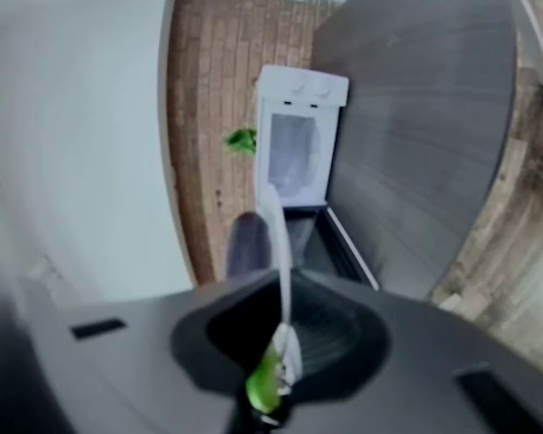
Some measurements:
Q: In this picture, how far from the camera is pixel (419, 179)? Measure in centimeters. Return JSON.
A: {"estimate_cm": 24.3}
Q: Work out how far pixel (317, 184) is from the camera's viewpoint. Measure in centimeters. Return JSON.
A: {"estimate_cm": 56.7}
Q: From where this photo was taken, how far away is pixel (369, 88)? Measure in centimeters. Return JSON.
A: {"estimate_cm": 31.5}
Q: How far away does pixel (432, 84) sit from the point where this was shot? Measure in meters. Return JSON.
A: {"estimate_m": 0.169}
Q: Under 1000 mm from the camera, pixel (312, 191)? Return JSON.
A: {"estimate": true}
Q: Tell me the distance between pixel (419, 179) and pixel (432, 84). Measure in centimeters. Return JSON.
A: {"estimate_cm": 16.2}
